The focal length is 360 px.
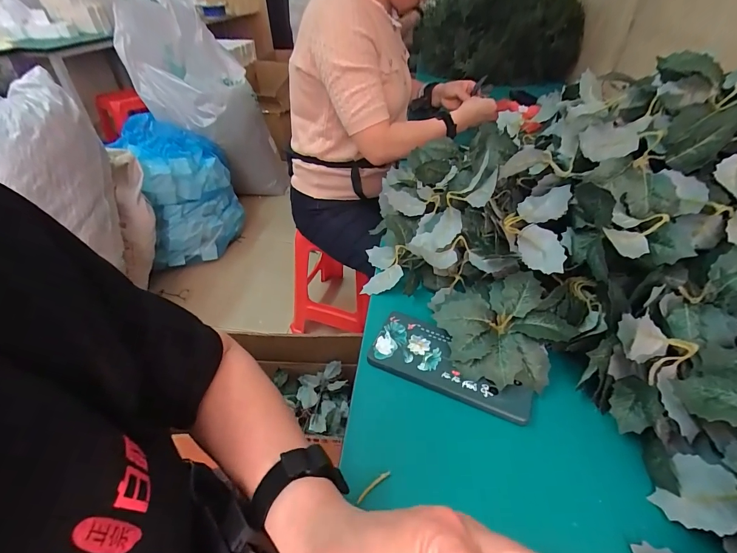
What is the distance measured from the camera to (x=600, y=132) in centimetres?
36.9

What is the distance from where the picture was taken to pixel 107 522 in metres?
0.161

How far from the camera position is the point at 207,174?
1556mm

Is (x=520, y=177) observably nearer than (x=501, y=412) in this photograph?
No

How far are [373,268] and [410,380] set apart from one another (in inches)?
7.37

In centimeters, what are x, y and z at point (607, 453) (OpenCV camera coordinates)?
(21.0, 15.5, 31.3)

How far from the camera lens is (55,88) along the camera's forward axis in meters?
0.901

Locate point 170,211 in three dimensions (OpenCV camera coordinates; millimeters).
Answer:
(-819, -270, 1469)

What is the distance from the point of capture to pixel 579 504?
28.9 centimetres

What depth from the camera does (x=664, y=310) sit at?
32.7 cm

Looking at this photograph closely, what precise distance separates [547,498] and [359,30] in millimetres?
843

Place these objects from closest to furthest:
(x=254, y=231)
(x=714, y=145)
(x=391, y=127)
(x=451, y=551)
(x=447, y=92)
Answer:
(x=451, y=551) → (x=714, y=145) → (x=391, y=127) → (x=447, y=92) → (x=254, y=231)

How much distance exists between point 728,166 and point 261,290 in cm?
197.5

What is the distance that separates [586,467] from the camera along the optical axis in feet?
1.002

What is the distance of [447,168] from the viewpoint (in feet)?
1.583

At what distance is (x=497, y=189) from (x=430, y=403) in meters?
0.293

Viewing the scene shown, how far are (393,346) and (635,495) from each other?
235 mm

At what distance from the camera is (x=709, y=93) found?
1.188ft

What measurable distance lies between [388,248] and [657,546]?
0.393m

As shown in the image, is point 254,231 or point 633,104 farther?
point 254,231

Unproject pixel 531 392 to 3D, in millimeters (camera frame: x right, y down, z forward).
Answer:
(158, 112, 344)

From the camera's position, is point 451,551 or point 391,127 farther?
point 391,127

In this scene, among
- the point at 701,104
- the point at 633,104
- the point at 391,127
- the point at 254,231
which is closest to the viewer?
the point at 701,104
